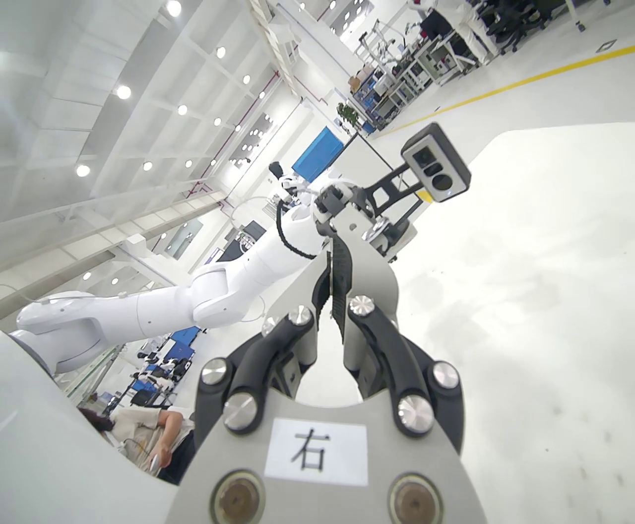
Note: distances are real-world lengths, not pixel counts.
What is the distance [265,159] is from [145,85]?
335.9 cm

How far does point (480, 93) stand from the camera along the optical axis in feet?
9.424

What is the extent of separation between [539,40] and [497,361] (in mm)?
4044

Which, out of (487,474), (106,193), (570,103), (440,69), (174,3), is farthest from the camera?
(440,69)

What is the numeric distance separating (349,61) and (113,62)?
4112 mm

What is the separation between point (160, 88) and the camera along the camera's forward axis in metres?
3.566

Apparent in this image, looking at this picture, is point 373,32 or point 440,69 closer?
point 440,69

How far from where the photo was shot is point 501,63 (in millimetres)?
2933

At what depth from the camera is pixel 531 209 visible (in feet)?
1.132

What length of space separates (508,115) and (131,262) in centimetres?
578.2

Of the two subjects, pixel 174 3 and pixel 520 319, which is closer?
pixel 520 319

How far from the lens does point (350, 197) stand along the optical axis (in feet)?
0.851

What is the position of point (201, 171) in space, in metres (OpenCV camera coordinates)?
(-3.356, -2.129, 6.318)

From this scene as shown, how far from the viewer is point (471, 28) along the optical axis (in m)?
3.180

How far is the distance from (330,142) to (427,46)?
3.892 m

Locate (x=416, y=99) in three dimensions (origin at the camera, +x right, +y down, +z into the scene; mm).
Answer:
(2277, -3671, 5666)

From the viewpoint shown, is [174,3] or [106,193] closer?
[174,3]

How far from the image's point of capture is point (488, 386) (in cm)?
25.0

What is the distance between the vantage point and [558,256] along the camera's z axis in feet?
0.892

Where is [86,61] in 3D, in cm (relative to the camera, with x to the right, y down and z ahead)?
(-270.1, -212.1, 227.0)

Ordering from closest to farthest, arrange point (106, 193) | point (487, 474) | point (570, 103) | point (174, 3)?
point (487, 474) < point (570, 103) < point (174, 3) < point (106, 193)

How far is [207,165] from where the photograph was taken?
632.2 cm

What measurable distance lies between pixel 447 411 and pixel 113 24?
410.7 cm
